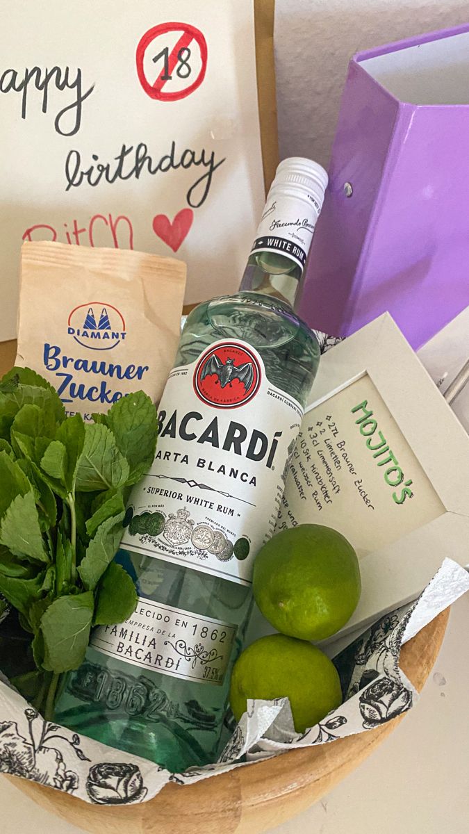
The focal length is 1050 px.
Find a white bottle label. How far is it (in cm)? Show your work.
Location: (215, 464)
Endpoints: (190, 566), (245, 342)
Span in the image = √((245 - 190)² + (566 - 342)²) = 231 px
True span ≈ 11.6 cm
Depth = focal length · true span / span in the image = 1050 · 11.6 / 231 = 52.7 cm
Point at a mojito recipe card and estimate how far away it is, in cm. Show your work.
Location: (357, 472)
Endpoints: (324, 400), (390, 542)
Span in the image = √((390 - 324)² + (542 - 400)²) = 157 px
True span ≈ 8.5 cm
Depth = focal length · true span / span in the image = 1050 · 8.5 / 157 = 56.8 cm
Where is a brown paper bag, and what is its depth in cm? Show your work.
Location: (98, 321)
Endpoints: (21, 276), (171, 363)
Span in the image = √((171 - 21)² + (363 - 276)²) = 173 px
True span ≈ 10.2 cm
Depth = focal length · true span / span in the image = 1050 · 10.2 / 173 = 61.9 cm
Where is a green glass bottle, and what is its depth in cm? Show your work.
Location: (206, 500)
Endpoints: (135, 750), (306, 162)
Span in the image = √((306 - 135)² + (750 - 162)²) = 612 px
True span ≈ 30.7 cm
Depth = focal length · true span / span in the image = 1050 · 30.7 / 612 = 52.7 cm
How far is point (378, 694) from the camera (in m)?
0.469
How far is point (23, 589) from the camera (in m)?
0.490
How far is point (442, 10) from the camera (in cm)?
64.8
